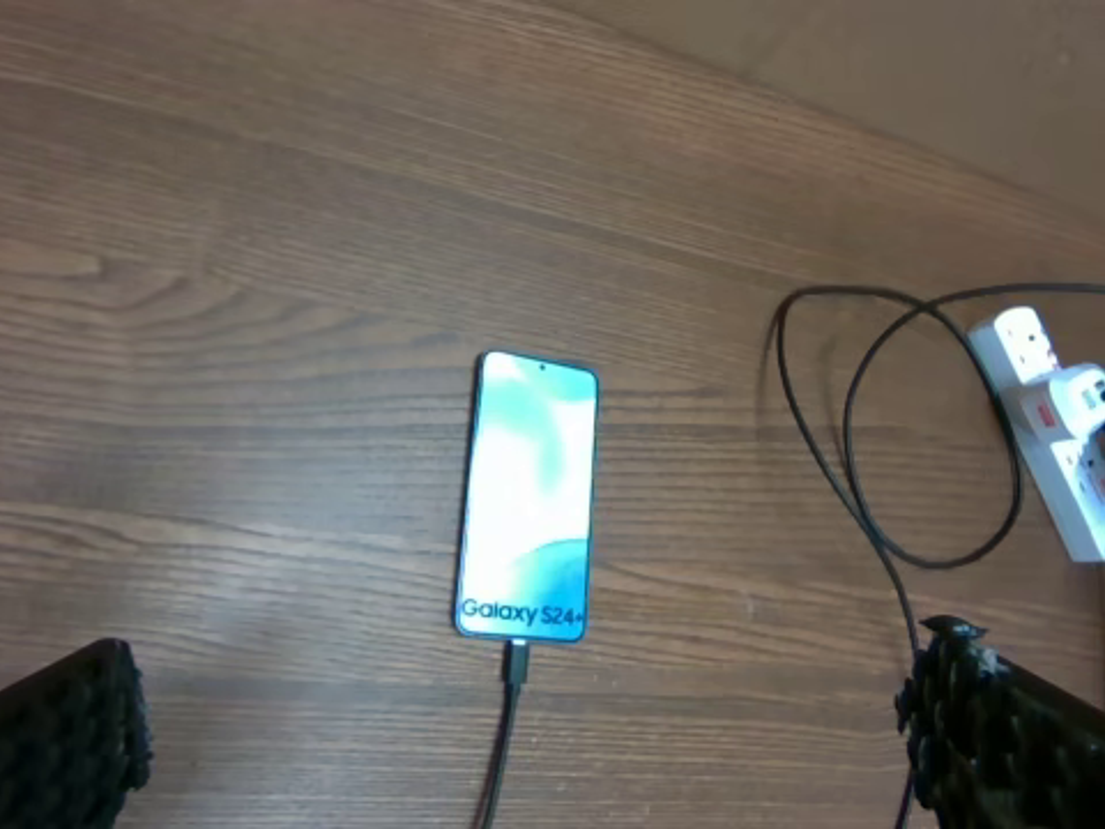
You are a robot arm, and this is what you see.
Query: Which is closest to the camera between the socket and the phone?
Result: The phone.
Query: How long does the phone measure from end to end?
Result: 6.2 inches.
